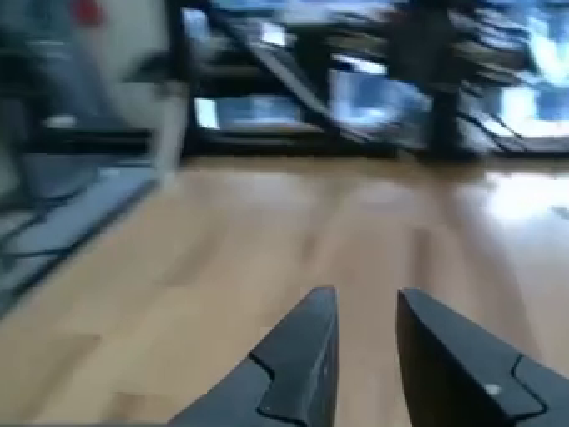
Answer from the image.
Input: Depth to point (47, 336), please. Report lengths in cm.
Output: 40.9 cm
Input: Give me the depth of point (124, 401). Report lengths in cm.
Output: 33.8 cm
Input: Find the depth of point (344, 210). Report lengths in cm.
Output: 58.6 cm
Input: How far is point (494, 386) from me, looking through this camera (cm)?
Output: 6.4 cm
Input: Guess how far point (564, 252) is from the lens. Report lengths in cm.
Output: 46.8 cm
Input: Which is further into the scene, point (509, 379) or point (433, 5)?
Output: point (433, 5)
